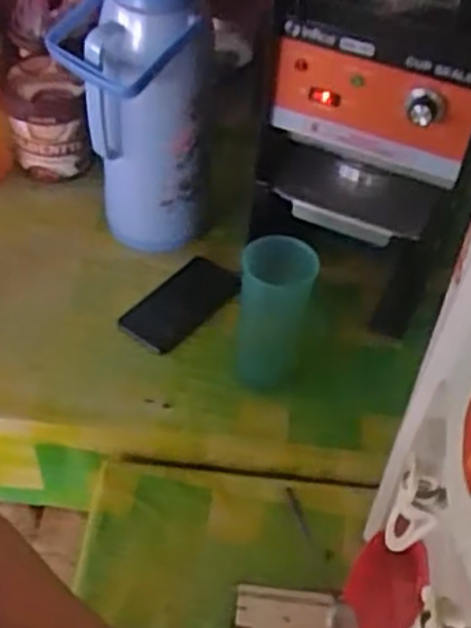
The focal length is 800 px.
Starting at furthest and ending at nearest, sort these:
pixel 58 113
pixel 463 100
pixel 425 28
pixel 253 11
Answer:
pixel 253 11 → pixel 58 113 → pixel 425 28 → pixel 463 100

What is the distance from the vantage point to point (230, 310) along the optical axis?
0.943 metres

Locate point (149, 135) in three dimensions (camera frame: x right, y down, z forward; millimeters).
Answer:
(-99, -205, 911)

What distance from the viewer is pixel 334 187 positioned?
928 mm

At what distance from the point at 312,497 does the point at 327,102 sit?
0.402m

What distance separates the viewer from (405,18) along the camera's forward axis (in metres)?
0.797

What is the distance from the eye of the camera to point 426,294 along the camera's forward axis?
3.106ft

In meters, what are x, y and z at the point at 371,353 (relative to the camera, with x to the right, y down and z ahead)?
(0.165, 0.047, 0.980)

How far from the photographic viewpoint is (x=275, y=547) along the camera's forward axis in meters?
0.795

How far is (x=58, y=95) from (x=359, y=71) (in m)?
0.455

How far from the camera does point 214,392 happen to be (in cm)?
89.2

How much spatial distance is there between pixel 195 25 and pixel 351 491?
513mm

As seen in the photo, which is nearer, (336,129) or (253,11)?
(336,129)

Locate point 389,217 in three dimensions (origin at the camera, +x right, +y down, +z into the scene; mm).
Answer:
(175, -111, 919)

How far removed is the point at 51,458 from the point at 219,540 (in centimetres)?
21.9

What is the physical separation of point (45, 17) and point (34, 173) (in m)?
0.230

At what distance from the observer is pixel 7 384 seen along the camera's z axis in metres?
0.884

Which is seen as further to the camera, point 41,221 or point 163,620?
point 41,221

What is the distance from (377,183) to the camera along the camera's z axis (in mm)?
897

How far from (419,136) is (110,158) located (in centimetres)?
36.7

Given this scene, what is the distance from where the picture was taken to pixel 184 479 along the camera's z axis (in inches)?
33.27

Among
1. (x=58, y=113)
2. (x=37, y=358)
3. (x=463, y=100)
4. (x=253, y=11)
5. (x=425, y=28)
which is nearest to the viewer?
(x=463, y=100)

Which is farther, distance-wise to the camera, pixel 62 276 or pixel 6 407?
pixel 62 276
